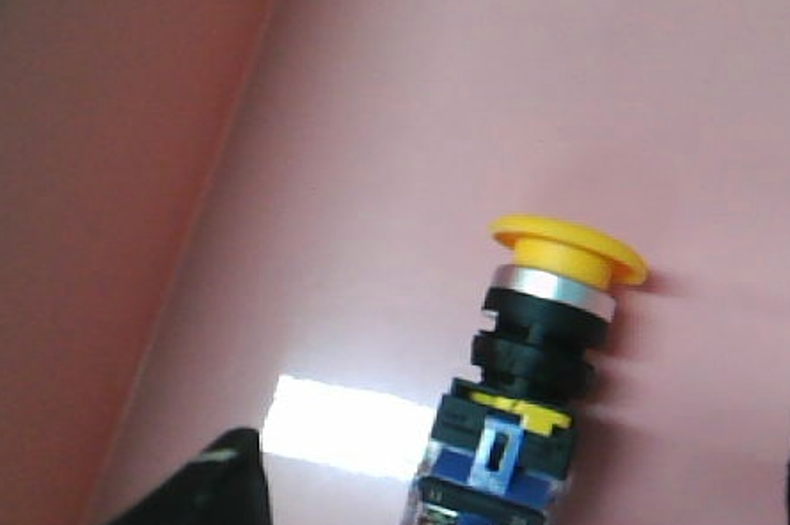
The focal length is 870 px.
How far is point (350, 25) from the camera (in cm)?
25.1
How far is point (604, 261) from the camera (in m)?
0.203
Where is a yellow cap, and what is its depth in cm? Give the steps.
Location: (574, 250)
Edges: (493, 228), (646, 273)
Span in the image = √((646 - 493)² + (273 - 228)²) = 159 px
Actual span ≈ 3.8 cm
Distance from the camera = focal length × actual span / span in the image = 870 × 3.8 / 159 = 20.8 cm
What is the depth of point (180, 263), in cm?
23.4
